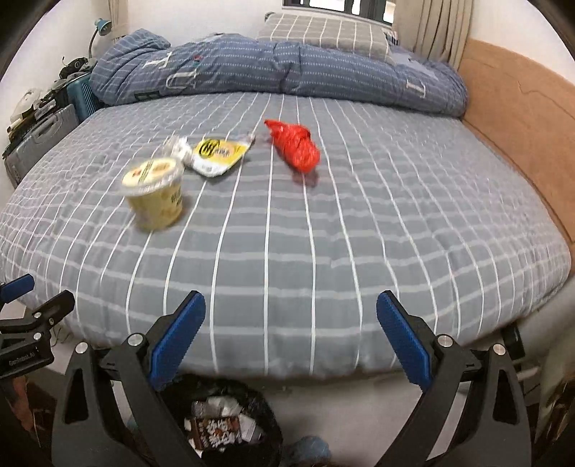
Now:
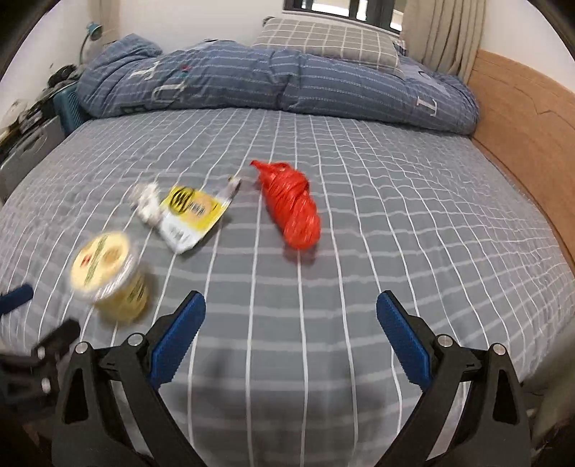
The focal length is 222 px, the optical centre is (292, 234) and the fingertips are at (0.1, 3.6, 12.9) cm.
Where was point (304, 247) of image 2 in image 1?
[308, 172]
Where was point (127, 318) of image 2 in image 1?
[164, 220]
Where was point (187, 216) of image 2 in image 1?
[215, 157]
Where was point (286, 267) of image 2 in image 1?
[295, 187]
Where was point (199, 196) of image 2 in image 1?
[224, 144]
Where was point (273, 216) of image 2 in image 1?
[283, 156]
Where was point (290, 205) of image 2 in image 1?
[296, 144]
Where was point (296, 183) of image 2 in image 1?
[300, 130]
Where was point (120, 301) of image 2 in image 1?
[165, 197]
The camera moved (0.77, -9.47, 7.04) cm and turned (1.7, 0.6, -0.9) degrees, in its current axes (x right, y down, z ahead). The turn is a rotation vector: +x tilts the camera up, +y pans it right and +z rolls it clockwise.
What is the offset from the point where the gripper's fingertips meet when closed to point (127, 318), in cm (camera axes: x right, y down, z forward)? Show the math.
Match in image 1: (164, 220)
Lens distortion: too large to triangulate
Estimated depth ~ 16.1 cm
Right of the camera ~ -16.2 cm
Down from the camera ~ 8.3 cm
From the fingertips = (right, down, depth) - fingertips = (-16.2, 8.3, 16.1) - (0.1, 3.6, 12.9) = (-16.3, 4.7, 3.2) cm
Between the fingers? no
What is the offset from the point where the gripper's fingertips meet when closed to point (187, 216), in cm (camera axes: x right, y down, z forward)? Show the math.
Match in image 1: (215, 157)
Lens distortion: too large to triangulate
Estimated depth ~ 26.3 cm
Right of the camera ~ -13.6 cm
Down from the camera ~ -2.3 cm
From the fingertips = (right, down, depth) - fingertips = (-13.6, -2.3, 26.3) - (0.1, 3.6, 12.9) = (-13.7, -5.9, 13.4) cm
Between the fingers? no
